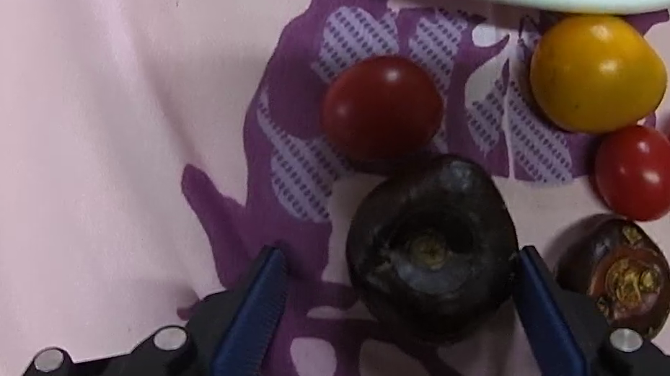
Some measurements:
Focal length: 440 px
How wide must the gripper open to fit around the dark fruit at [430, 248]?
about 0.043 metres
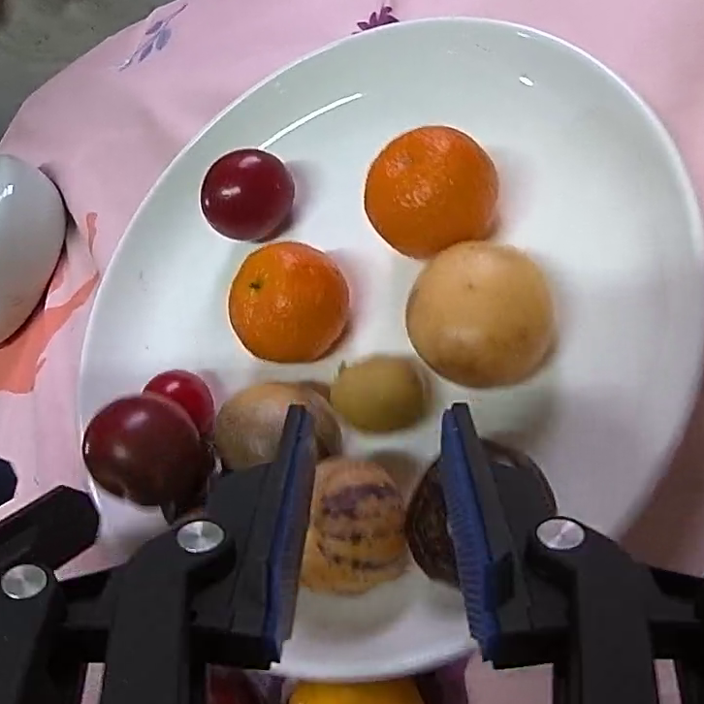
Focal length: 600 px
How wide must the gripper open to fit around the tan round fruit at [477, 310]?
about 0.044 metres
